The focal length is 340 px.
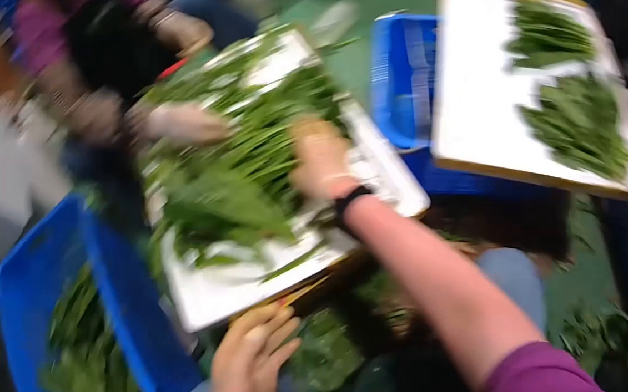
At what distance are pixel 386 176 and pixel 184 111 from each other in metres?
0.38

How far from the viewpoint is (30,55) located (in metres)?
0.51

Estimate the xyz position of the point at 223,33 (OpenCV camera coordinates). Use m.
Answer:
(-0.364, -0.658, 1.237)

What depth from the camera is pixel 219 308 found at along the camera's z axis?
1.726ft

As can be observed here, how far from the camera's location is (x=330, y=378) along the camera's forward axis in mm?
751

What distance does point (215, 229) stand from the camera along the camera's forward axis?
1.844ft

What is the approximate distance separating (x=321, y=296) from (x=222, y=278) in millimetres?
391

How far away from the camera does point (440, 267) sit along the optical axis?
0.35 meters

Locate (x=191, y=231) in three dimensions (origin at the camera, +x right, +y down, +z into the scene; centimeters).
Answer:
(-22.2, 6.6, 59.0)

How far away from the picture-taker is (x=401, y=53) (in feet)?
2.48

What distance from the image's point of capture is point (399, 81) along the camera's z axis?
0.71 metres

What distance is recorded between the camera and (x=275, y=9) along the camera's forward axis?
140.3 centimetres

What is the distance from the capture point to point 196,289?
55.0 cm

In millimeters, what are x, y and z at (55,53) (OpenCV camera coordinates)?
(-553, -299, 524)
